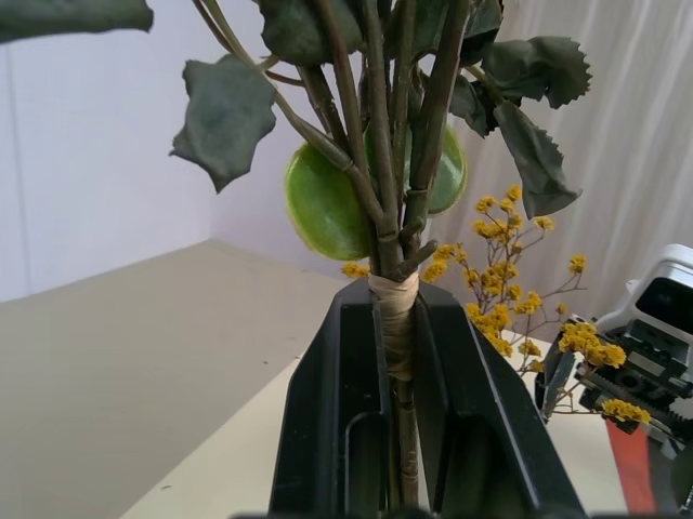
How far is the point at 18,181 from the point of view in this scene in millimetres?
535

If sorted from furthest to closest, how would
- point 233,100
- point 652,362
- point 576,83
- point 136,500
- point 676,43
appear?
1. point 676,43
2. point 136,500
3. point 652,362
4. point 576,83
5. point 233,100

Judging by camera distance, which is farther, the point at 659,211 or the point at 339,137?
the point at 659,211

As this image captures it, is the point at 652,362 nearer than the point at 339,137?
No

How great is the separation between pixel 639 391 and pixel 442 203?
265 millimetres

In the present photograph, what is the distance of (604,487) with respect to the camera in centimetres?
42.0

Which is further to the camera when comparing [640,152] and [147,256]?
[640,152]

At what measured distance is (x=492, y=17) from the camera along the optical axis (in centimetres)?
9.2

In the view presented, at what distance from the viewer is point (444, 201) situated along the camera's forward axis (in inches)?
3.62

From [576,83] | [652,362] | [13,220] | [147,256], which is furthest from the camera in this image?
[147,256]

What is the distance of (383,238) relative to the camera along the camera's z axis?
0.084 meters

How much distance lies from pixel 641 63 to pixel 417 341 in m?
1.488

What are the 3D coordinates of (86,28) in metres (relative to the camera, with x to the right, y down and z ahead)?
(-0.042, -0.037, 0.066)

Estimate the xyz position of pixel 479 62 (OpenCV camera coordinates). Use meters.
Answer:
(0.032, -0.049, 0.103)

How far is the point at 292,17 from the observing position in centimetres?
7.1

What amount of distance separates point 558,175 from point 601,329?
9.49 inches

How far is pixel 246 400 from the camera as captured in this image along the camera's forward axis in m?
0.470

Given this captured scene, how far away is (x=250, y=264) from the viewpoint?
843 mm

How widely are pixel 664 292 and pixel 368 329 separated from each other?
0.270m

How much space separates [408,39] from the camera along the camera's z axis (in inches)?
3.01

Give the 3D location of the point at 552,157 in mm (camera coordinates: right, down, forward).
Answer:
(50, -26, 104)

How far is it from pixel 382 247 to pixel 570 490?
0.049 metres
